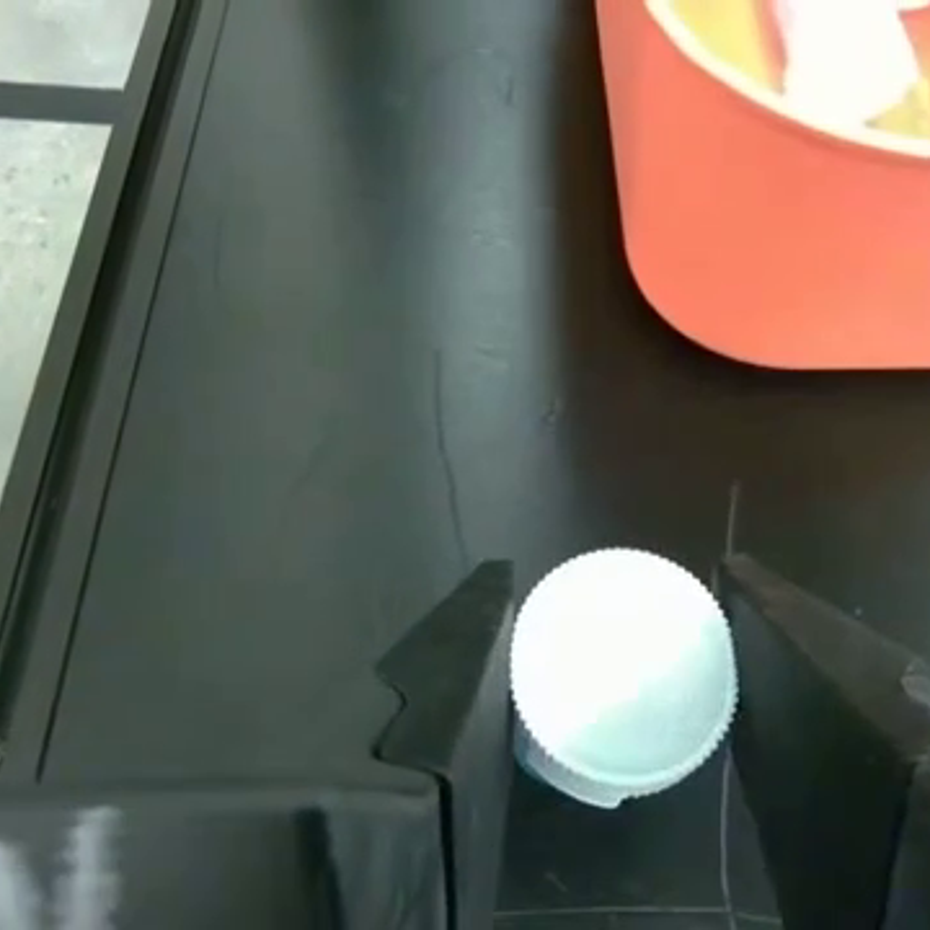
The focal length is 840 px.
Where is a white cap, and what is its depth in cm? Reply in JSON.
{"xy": [621, 647], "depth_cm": 9.0}
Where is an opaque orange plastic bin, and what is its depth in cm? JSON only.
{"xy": [833, 246], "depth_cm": 12.3}
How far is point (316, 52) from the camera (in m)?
0.21
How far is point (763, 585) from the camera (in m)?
0.09
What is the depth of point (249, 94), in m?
0.20
